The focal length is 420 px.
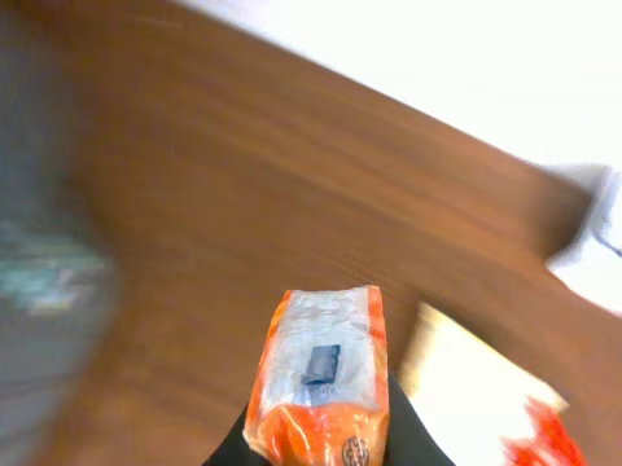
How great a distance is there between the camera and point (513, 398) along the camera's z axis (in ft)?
1.192

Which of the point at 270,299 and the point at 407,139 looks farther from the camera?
the point at 407,139

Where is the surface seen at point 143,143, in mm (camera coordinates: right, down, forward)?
(-182, -98, 467)

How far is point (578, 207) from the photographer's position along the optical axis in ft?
1.688

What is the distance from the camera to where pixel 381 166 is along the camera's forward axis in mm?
497

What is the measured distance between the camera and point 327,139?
0.500 metres

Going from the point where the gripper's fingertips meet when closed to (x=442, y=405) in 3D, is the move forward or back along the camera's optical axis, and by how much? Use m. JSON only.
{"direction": "forward", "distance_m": 0.283}

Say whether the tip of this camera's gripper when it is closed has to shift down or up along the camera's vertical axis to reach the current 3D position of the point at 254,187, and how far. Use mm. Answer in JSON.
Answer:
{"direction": "up", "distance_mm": 85}

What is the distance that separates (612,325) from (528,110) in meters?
0.270

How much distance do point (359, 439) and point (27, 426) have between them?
41.5 centimetres

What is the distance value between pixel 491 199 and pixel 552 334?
170 mm

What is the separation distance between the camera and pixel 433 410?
379mm

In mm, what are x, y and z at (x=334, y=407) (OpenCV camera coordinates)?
(4, 29, 69)

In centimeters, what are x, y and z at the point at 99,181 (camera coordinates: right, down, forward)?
(-21.9, -5.3, 44.7)

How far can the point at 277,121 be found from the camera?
49.9cm

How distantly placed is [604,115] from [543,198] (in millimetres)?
119

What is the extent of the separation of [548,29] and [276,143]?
11.69 inches

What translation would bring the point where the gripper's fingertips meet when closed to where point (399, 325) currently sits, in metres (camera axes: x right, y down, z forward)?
(0.090, 0.064, 0.345)

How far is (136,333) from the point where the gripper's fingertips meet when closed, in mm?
358

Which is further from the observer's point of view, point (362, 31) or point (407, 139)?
point (407, 139)

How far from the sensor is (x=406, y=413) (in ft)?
0.231

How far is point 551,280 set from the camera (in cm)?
47.8

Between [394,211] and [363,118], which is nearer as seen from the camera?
[394,211]

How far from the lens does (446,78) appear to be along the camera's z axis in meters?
0.476

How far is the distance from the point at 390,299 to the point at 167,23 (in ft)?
1.396
